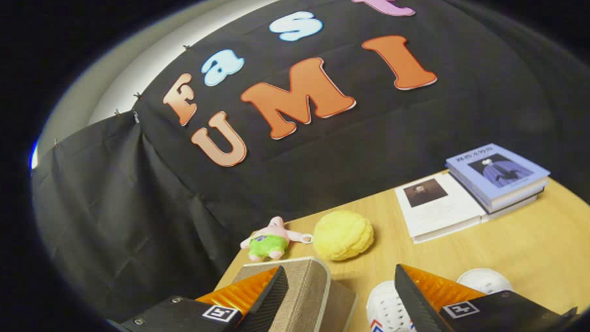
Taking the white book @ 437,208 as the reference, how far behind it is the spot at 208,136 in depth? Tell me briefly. 23.1 in, approximately.
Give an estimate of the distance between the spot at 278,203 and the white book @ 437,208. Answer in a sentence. I'd say 29.5 in.
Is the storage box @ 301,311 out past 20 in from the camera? No
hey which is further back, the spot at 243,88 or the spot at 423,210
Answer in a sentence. The spot at 243,88 is more distant.
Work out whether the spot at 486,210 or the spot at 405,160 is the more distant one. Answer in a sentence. The spot at 405,160 is further away.
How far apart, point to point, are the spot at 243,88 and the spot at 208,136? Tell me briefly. Just about 12.8 in.
